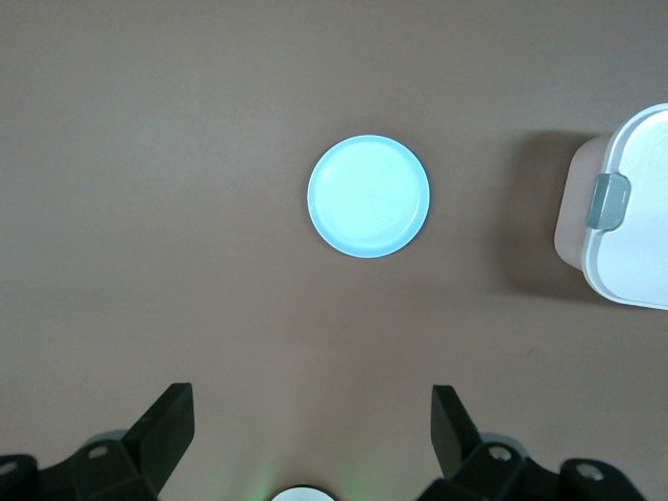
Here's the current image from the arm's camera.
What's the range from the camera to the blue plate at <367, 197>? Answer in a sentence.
The distance between the lens and the blue plate at <367, 197> is 628mm.

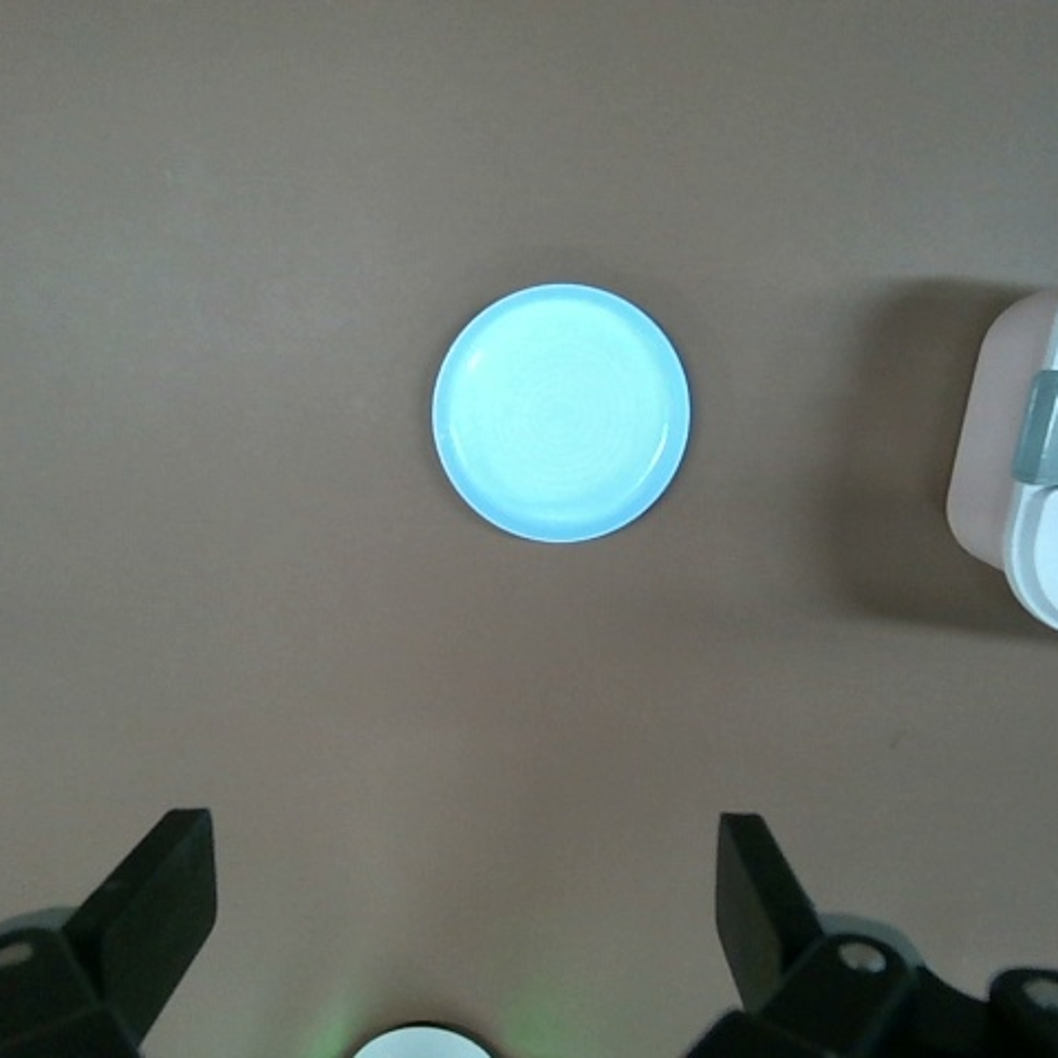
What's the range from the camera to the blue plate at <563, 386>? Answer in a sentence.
The distance between the lens and the blue plate at <563, 386> is 626mm.

